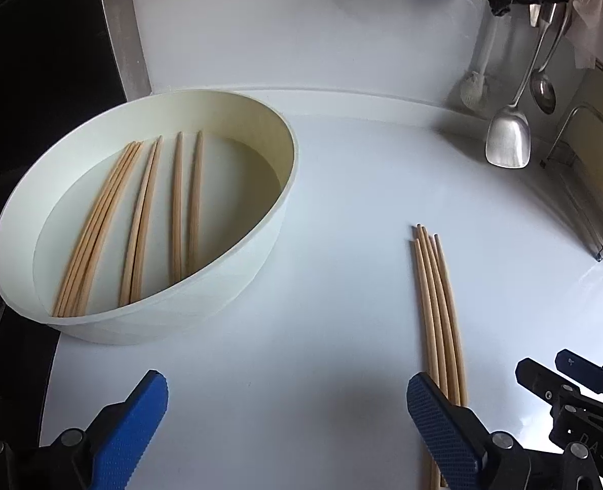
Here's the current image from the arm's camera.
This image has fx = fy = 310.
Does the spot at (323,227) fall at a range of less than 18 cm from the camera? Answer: no
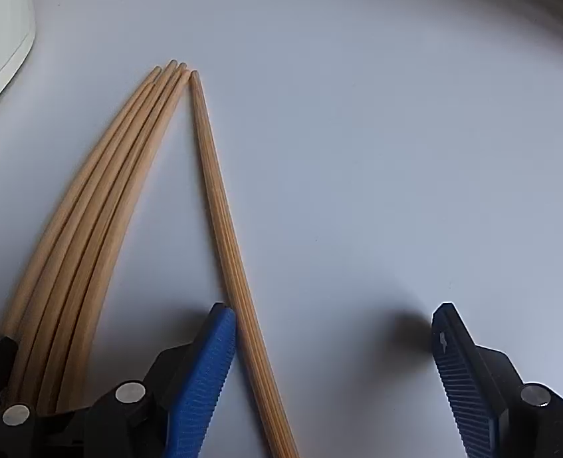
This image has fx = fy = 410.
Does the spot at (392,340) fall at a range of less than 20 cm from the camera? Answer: yes
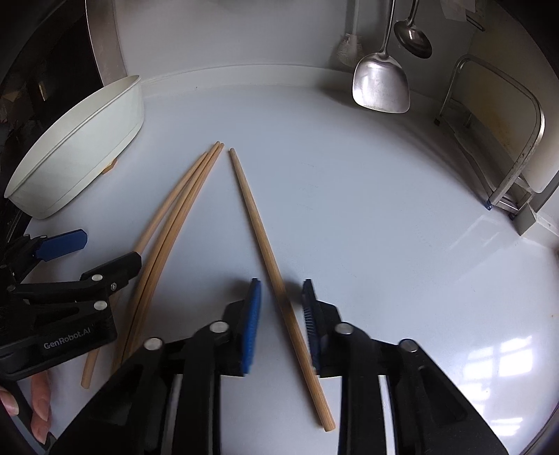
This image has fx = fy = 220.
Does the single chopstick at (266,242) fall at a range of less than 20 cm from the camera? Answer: yes
